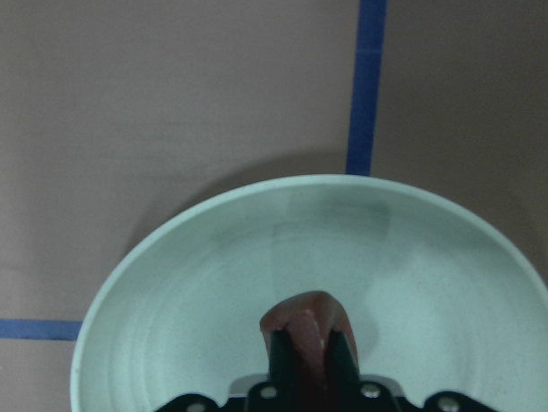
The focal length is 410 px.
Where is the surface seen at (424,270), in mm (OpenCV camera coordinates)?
(62, 27, 170)

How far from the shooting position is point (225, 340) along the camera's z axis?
0.595 feet

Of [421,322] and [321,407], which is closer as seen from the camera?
[321,407]

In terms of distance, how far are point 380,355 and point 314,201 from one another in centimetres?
8.2

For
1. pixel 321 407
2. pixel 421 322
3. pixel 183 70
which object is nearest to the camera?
pixel 321 407

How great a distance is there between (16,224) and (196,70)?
9.8cm

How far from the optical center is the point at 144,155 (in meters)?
0.162

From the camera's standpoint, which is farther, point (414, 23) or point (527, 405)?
point (527, 405)

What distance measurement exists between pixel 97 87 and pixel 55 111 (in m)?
0.019

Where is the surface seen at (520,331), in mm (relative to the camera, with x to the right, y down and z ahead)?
(99, 50, 164)

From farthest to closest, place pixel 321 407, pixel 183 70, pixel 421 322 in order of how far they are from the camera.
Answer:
1. pixel 421 322
2. pixel 183 70
3. pixel 321 407

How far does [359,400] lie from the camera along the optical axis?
109mm

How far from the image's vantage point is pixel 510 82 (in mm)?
154

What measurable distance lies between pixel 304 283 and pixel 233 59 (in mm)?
93

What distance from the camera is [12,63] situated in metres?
0.153

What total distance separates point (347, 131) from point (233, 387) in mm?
122

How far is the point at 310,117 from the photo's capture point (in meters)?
0.158

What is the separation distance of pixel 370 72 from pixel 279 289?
94 millimetres

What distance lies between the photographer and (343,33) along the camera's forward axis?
150 millimetres

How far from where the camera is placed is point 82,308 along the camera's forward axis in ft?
0.595

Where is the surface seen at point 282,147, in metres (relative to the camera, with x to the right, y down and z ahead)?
(0.003, -0.023, 0.161)

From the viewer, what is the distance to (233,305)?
0.176 m
